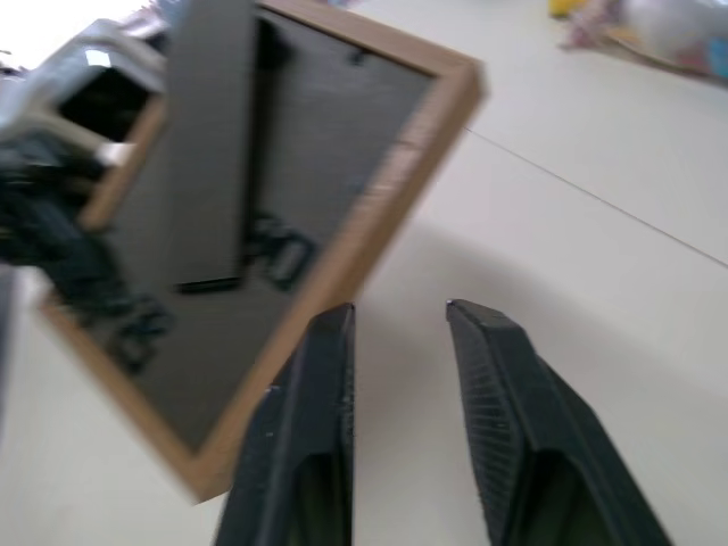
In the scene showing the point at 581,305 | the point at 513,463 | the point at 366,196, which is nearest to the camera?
the point at 513,463

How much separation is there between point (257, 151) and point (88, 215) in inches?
3.34

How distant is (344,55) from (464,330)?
0.107 meters

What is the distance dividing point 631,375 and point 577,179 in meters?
0.157

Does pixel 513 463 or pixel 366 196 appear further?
pixel 366 196

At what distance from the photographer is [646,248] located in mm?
261

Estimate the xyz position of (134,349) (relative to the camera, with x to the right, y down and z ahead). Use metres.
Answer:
(-0.080, 0.028, 0.159)

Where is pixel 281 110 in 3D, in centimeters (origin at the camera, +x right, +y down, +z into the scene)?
(-2.6, -5.5, 15.1)

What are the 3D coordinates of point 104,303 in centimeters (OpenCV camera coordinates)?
(-9.7, 1.2, 17.1)

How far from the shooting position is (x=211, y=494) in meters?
0.132

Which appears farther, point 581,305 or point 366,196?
point 581,305

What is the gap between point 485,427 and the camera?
0.072 m

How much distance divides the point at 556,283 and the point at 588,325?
3.2 centimetres

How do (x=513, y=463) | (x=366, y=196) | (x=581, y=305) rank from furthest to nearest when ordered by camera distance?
(x=581, y=305)
(x=366, y=196)
(x=513, y=463)

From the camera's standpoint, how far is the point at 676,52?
0.345m

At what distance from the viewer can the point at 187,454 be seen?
137 mm

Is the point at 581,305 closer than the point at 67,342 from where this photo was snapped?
No

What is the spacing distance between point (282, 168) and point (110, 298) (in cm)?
8.6

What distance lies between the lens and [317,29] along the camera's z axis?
0.155 m

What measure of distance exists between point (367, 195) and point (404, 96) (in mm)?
34

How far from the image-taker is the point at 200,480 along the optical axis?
13.2cm

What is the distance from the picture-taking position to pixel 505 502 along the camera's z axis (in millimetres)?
65

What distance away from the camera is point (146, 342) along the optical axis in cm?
15.7
